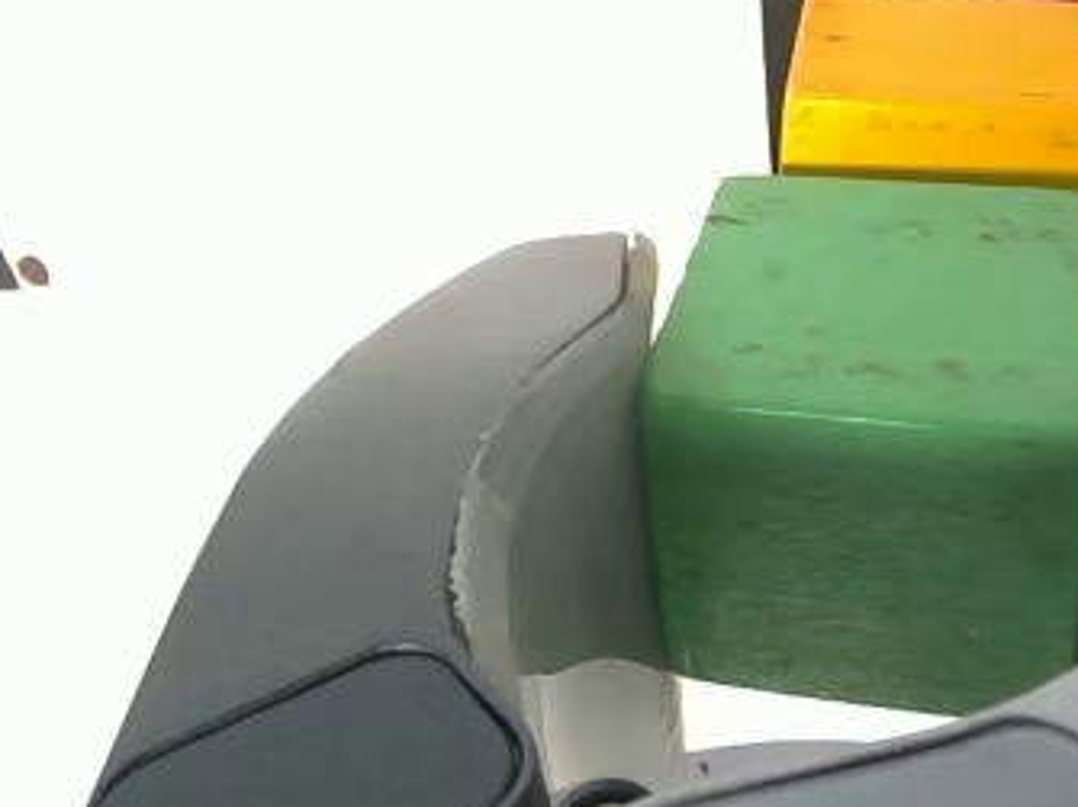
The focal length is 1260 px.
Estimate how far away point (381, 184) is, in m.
0.25
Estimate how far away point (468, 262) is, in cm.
25.5
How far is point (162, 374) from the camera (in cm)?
28.6
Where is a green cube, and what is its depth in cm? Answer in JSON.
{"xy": [870, 335], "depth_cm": 10.7}
